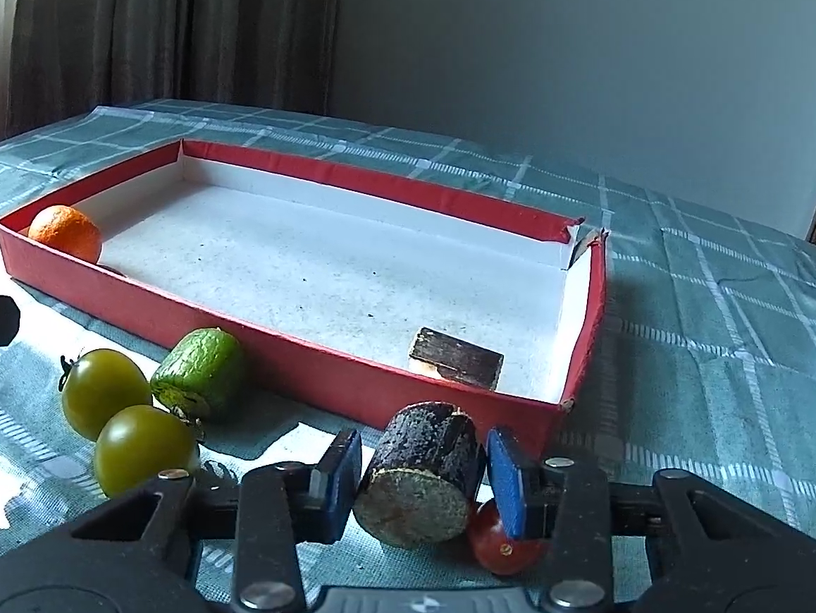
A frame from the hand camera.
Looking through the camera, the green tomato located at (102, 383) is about 6.1 in away.
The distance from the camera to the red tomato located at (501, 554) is 5.1 in.
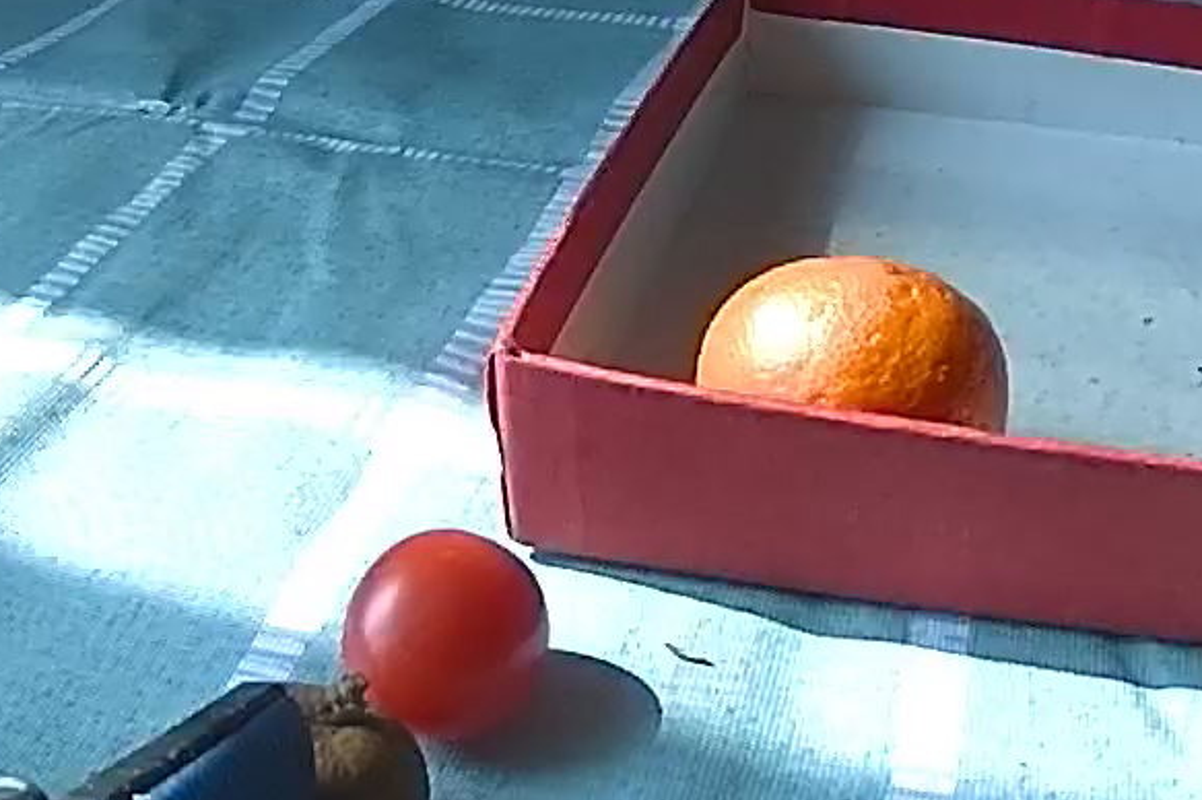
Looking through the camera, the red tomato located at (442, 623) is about 7.2 in away.
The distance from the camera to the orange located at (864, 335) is 8.1 in.
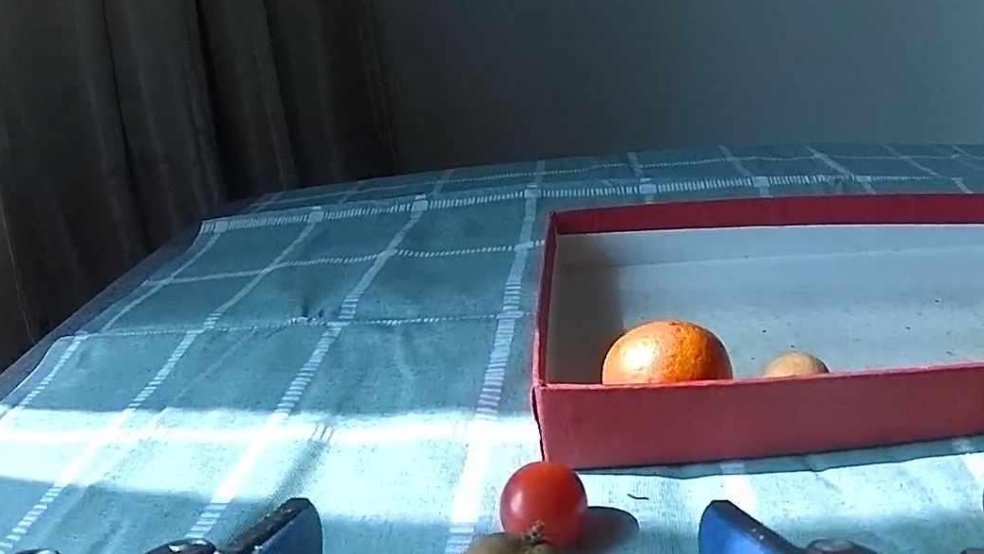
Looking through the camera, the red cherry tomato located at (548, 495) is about 7.8 in away.
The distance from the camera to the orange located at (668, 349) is 8.8 in.
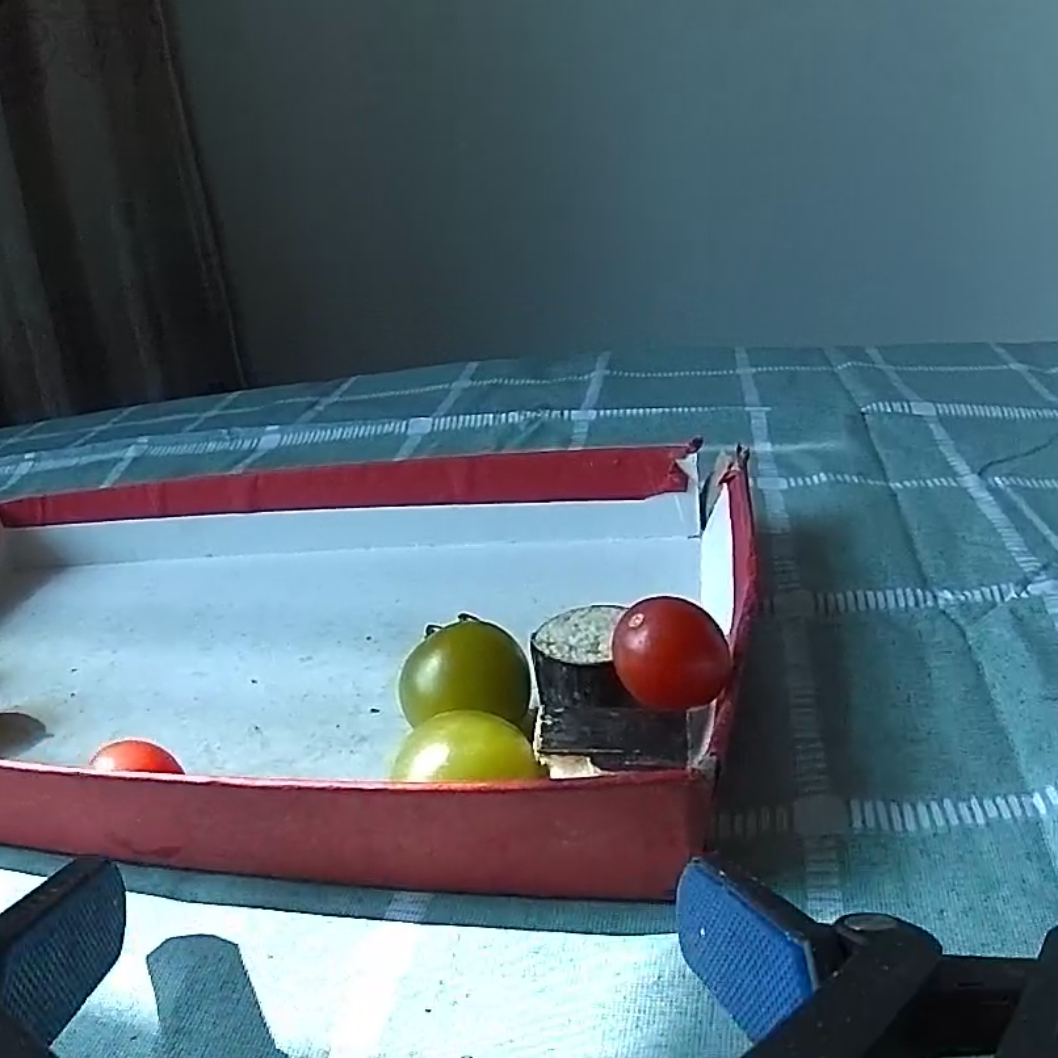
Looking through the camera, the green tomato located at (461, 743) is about 8.2 in away.
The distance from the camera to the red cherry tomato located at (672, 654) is 8.1 in.
